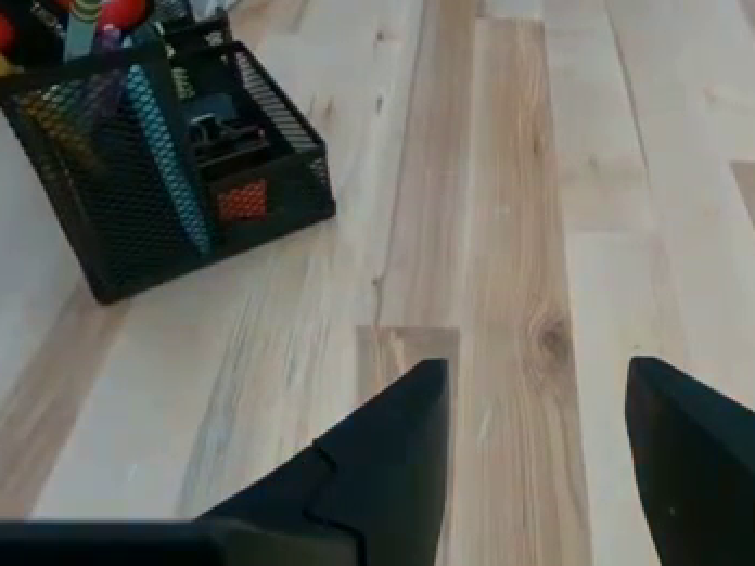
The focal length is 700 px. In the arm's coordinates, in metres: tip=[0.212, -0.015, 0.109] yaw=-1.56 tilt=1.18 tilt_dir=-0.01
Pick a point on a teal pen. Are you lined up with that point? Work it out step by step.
Teal pen: at (183, 178)
Where the gripper would land if lowered vertically: below the picture
Offset right in the picture ≈ -0.121 m
Offset up in the picture ≈ 0.151 m
Picture right, in the arm's axes = (cos(yaw), sin(yaw)) = (cos(-1.56), sin(-1.56)) = (0.011, -1.000)
Picture up, in the arm's axes = (-sin(yaw), cos(yaw)) = (1.000, 0.011)
Move = offset right · picture right + offset up · picture up = -0.121 · (0.011, -1.000) + 0.151 · (1.000, 0.011) = (0.150, 0.123) m
New position = tip + move = (0.212, -0.015) + (0.150, 0.123) = (0.362, 0.108) m
Length of the move = √(0.150² + 0.123²) = 0.194 m
Lined up (within 0.02 m)? 0.194 ≥ 0.02, so no
